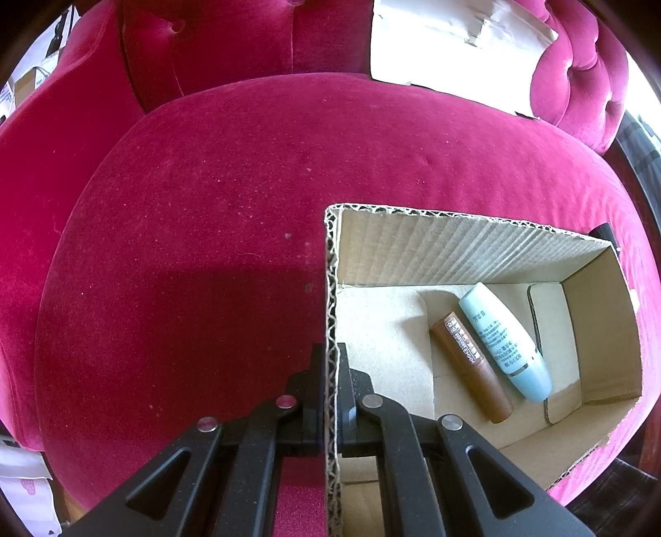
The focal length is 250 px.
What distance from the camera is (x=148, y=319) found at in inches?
5.32

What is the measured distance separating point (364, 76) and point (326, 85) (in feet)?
0.207

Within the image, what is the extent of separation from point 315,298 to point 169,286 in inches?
3.80

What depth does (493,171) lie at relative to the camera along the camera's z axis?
0.190 m

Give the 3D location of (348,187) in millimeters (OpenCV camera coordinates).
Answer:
(16, -71, 174)

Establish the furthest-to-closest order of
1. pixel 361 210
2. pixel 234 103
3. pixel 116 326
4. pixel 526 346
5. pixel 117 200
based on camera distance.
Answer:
1. pixel 234 103
2. pixel 117 200
3. pixel 116 326
4. pixel 526 346
5. pixel 361 210

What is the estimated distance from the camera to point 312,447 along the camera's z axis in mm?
62

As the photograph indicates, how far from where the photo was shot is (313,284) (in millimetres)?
146

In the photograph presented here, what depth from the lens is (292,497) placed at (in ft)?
0.329

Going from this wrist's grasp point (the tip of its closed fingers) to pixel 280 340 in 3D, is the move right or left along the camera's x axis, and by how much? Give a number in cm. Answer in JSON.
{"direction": "left", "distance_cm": 2.5}

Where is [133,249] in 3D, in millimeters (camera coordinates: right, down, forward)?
(-151, -28, 154)

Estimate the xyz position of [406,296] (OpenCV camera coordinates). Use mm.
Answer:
(45, 6, 141)

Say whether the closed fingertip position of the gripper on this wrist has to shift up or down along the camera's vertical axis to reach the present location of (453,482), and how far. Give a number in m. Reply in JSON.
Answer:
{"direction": "down", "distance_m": 0.018}

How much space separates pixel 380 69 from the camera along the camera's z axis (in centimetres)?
24.0

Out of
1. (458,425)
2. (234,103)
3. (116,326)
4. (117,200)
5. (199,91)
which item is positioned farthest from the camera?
(199,91)

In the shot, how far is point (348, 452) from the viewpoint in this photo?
6.3 centimetres

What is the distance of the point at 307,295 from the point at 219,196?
105mm

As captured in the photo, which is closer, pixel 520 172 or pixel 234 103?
pixel 520 172

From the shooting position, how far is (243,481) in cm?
4.7

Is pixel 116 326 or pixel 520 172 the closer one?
pixel 116 326

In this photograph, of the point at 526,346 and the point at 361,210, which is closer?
the point at 361,210

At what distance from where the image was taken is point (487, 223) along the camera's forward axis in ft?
0.290

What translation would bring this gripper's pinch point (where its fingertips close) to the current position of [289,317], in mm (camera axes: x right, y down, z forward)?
(-20, -17, 8)

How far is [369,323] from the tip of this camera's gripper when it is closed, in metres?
0.028

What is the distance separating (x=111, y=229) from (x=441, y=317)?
0.270 m

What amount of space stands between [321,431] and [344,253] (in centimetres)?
7.3

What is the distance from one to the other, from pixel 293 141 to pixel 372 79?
176 millimetres
